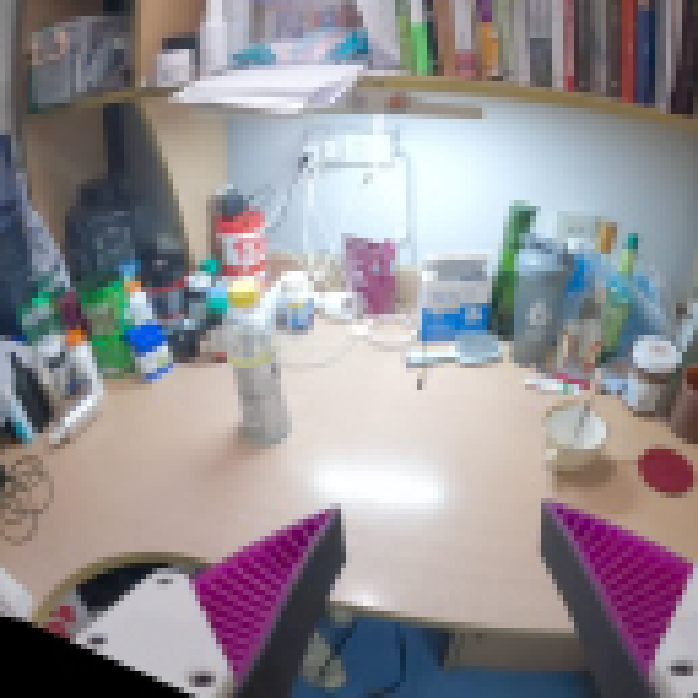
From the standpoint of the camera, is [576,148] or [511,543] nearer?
[511,543]

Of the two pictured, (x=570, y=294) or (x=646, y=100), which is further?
(x=570, y=294)

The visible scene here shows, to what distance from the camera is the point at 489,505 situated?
22.39 inches

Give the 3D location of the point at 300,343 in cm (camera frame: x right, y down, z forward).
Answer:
(-9.3, -1.0, 89.0)

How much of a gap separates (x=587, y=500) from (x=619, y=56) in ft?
1.963

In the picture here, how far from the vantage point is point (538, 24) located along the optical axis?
0.468 m

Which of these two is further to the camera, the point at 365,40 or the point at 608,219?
the point at 608,219

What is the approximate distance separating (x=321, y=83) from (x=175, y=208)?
0.443 meters

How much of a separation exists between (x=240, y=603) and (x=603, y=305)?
748 mm

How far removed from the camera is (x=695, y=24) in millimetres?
360

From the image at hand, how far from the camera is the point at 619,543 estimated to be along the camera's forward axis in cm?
10.2

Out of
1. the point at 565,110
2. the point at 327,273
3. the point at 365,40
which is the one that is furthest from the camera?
the point at 327,273

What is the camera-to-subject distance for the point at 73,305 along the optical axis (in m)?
0.761

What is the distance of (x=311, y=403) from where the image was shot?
0.756 m

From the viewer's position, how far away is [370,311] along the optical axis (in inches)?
37.85

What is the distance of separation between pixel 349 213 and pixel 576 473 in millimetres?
734

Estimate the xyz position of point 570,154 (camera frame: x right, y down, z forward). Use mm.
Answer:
(441, -404, 834)

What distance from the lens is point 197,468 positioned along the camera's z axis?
642mm

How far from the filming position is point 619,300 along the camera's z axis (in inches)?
28.60

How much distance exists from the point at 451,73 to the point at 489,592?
0.639 metres

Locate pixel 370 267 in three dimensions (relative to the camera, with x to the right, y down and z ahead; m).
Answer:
(0.039, -0.156, 0.904)

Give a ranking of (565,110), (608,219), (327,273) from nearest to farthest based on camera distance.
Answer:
1. (565,110)
2. (608,219)
3. (327,273)

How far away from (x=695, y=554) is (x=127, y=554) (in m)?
0.735
